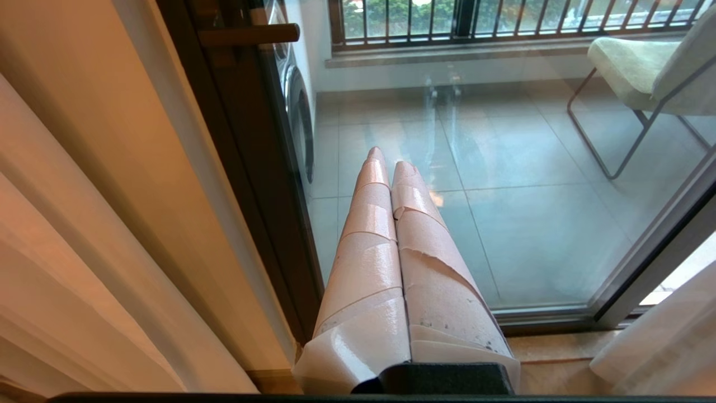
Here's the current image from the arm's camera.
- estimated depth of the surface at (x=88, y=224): 14.3 in
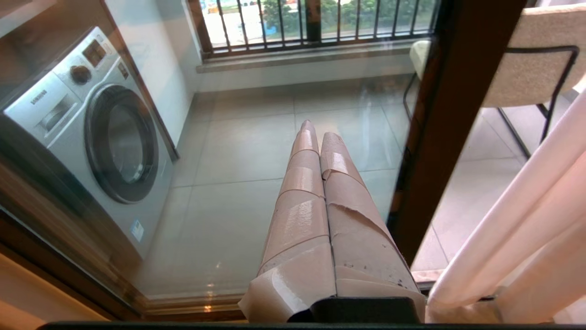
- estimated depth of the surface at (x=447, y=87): 14.6 in
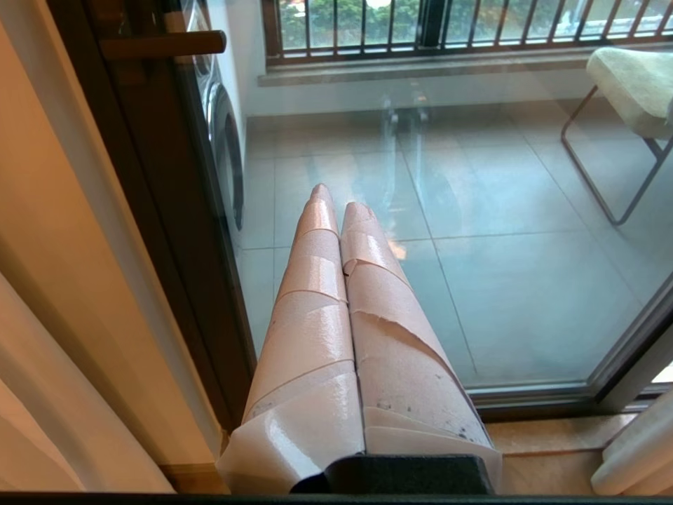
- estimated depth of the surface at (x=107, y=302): 19.1 in
